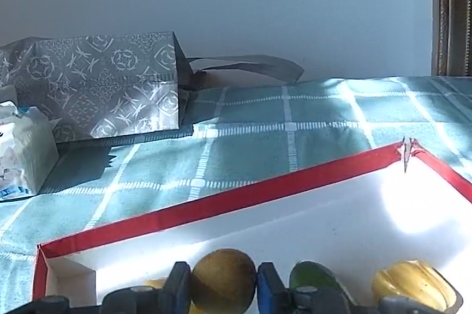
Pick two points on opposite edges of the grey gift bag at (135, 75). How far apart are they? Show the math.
Physical span ≈ 11.5 cm
Endpoints: (134, 35), (138, 133)
Apparent span = √((138 - 134)² + (133 - 35)²) = 98 px
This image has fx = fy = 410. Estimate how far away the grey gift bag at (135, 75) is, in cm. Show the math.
Depth = focal length × physical span / apparent span = 410 × 11.5 / 98 = 48.1 cm
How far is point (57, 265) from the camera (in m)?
0.276
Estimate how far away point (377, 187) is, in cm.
32.9
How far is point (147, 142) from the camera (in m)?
0.476
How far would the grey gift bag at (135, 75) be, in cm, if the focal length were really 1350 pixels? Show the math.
Depth = focal length × physical span / apparent span = 1350 × 11.5 / 98 = 158.4 cm
